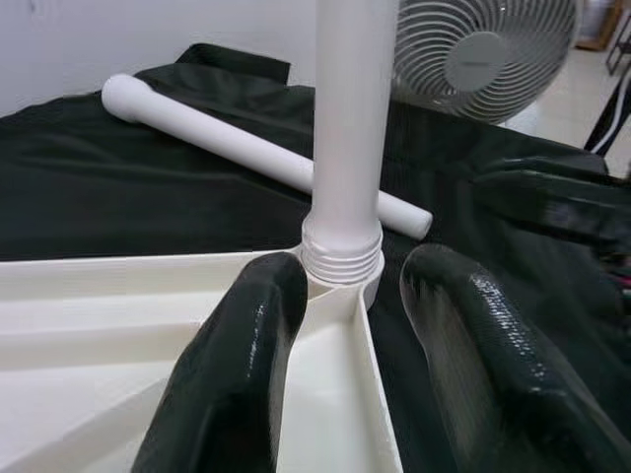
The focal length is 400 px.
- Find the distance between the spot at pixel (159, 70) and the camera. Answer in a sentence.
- The spot at pixel (159, 70) has a depth from the camera of 493 millimeters.
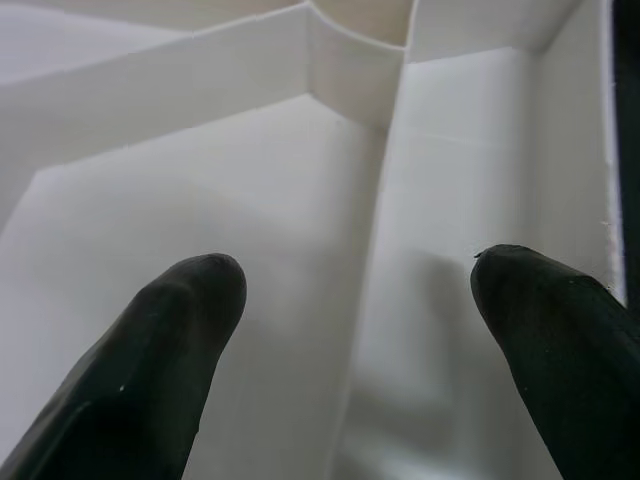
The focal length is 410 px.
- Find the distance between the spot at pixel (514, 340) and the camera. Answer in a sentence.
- The spot at pixel (514, 340) has a depth from the camera of 84 millimeters.
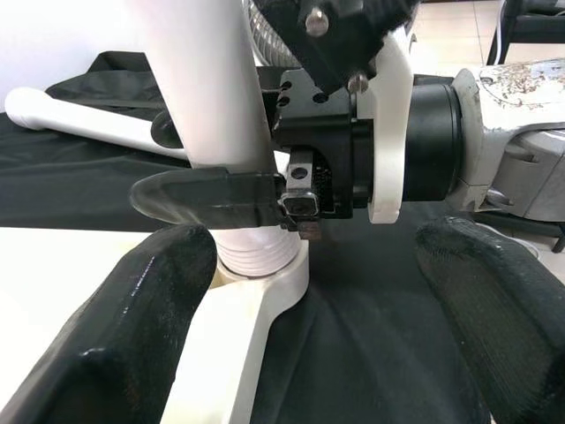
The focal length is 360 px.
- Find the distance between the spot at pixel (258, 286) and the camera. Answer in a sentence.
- The spot at pixel (258, 286) has a depth from the camera of 195 millimeters.
